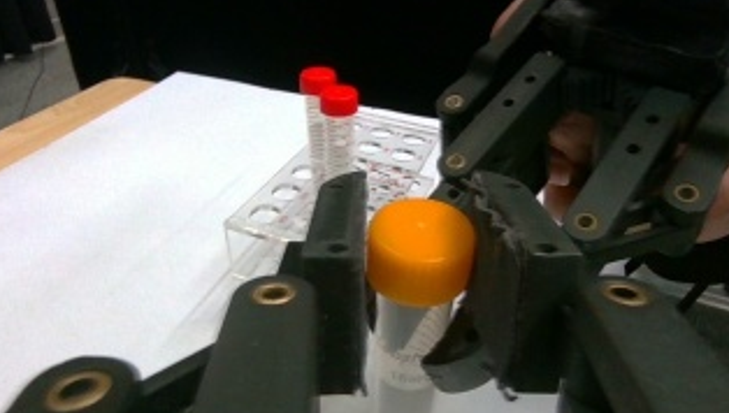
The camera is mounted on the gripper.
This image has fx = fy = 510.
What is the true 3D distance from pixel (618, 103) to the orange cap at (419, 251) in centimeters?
9.7 cm
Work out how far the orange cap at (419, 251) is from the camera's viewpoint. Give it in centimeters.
8.6 cm
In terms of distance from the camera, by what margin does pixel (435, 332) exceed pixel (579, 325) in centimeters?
3.1 cm
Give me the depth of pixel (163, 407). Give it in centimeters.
6.6 cm
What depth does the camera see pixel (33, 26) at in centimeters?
224.8 cm
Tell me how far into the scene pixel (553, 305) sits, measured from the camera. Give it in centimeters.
7.3 cm
